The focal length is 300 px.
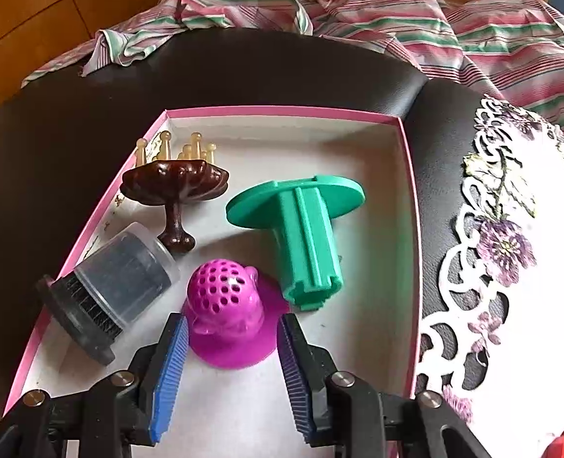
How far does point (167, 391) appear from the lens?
0.075 m

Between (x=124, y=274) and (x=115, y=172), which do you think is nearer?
(x=124, y=274)

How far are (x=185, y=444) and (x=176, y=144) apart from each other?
8.90 inches

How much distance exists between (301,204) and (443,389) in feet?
0.407

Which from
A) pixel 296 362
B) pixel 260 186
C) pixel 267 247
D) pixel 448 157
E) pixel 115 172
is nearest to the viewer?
pixel 296 362

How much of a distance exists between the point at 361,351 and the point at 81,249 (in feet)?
0.573

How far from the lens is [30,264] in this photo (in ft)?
0.634

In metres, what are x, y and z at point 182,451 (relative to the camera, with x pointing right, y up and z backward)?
(-0.045, -0.111, -0.114)

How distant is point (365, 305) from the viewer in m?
0.154

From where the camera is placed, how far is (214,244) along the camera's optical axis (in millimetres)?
183

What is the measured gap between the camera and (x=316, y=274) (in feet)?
0.430

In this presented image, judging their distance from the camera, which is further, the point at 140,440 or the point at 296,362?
the point at 296,362

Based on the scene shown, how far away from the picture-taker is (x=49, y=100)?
399 mm

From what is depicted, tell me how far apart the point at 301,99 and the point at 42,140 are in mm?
353

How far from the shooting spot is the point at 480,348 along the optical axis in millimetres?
136

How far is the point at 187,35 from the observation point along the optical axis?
448mm

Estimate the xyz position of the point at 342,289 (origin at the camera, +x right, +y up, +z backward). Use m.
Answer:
(0.033, -0.032, -0.161)
